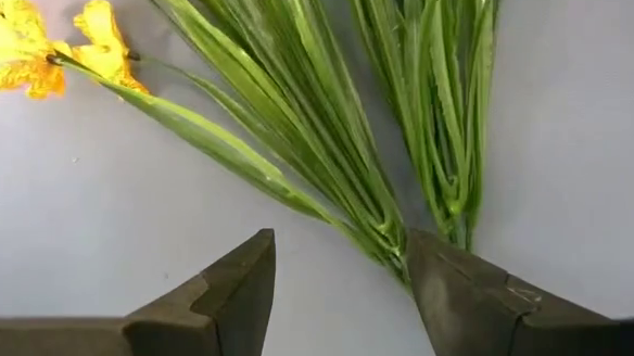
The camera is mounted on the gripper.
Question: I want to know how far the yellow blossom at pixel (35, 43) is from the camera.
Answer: 13.1 cm.

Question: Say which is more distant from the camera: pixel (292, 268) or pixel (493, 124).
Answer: Pixel (292, 268).

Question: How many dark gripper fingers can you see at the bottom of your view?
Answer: Two

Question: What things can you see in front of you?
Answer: Green leafy stems, yellow-orange flowers, a grey surface and gripper fingers

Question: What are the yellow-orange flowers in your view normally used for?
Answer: Decoration

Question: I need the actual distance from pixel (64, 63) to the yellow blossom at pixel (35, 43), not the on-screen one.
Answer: 1.3 cm.

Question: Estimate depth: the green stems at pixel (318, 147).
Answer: 11.3 cm.

